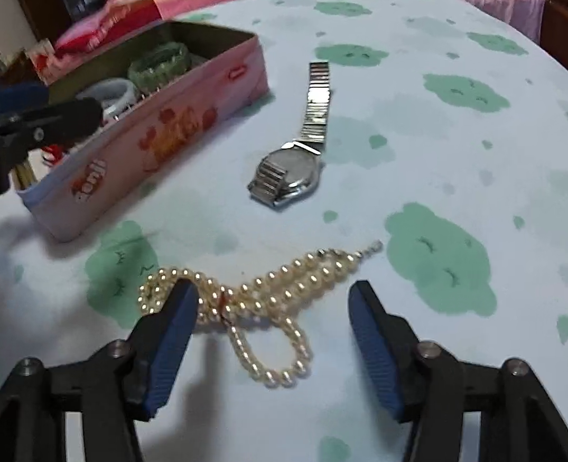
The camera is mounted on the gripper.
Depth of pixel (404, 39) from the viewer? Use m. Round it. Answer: 0.26
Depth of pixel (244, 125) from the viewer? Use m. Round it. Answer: 0.21
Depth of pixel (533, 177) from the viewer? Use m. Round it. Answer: 0.15
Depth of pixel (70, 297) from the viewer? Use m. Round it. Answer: 0.15
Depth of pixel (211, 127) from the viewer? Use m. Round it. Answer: 0.21
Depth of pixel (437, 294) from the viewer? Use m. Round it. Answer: 0.13
